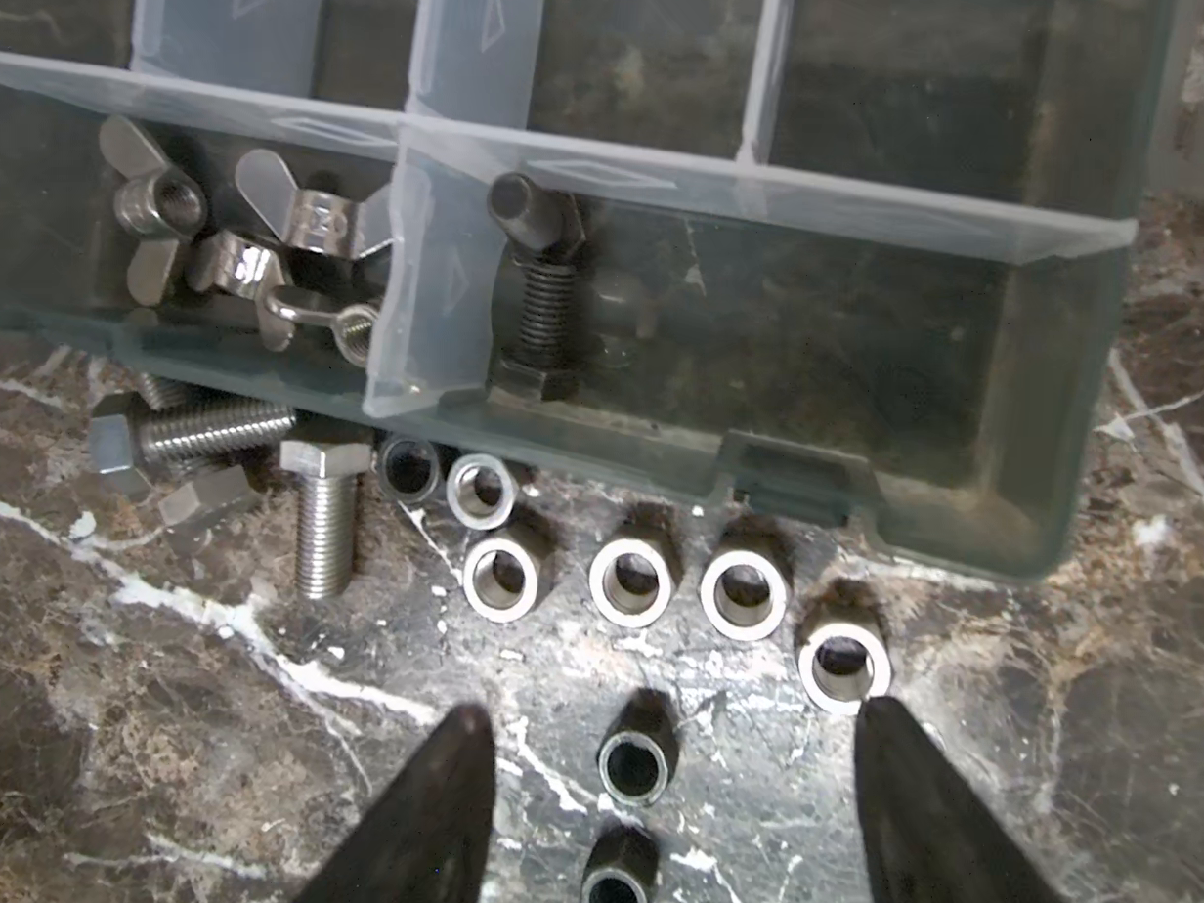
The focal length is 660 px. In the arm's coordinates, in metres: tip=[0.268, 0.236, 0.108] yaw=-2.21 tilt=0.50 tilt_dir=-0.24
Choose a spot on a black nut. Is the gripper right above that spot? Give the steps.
Black nut: pixel (622, 865)
Spot straight below the gripper: (735, 559)
Gap right in the picture: about -0.033 m
Gap up in the picture: about -0.085 m
Picture right, in the arm's axes = (cos(yaw), sin(yaw)) = (cos(-2.21), sin(-2.21)) = (-0.597, -0.803)
Picture up, in the arm's axes = (-sin(yaw), cos(yaw)) = (0.803, -0.597)
Move = gap right * picture right + gap up * picture up = -0.033 * (-0.597, -0.803) + (-0.085) * (0.803, -0.597) = (-0.049, 0.077) m
Goal = tip + move = (0.268, 0.236) + (-0.049, 0.077) = (0.219, 0.313) m
Length of the move = sqrt((-0.049)^2 + 0.077^2) = 0.091 m
Lined up (within 0.02 m)? 0.091 >= 0.02, so no
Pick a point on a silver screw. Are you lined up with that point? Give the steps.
Silver screw: pixel (328, 466)
Spot straight below the gripper: (735, 559)
Gap right in the picture: about -0.115 m
Gap up in the picture: about 0.022 m
Picture right, in the arm's axes = (cos(yaw), sin(yaw)) = (cos(-2.21), sin(-2.21)) = (-0.597, -0.803)
Picture up, in the arm's axes = (-sin(yaw), cos(yaw)) = (0.803, -0.597)
Move = gap right * picture right + gap up * picture up = -0.115 * (-0.597, -0.803) + 0.022 * (0.803, -0.597) = (0.086, 0.079) m
Goal = tip + move = (0.268, 0.236) + (0.086, 0.079) = (0.354, 0.315) m
Length of the move = sqrt(0.086^2 + 0.079^2) = 0.117 m
Lined up (within 0.02 m)? 0.117 >= 0.02, so no
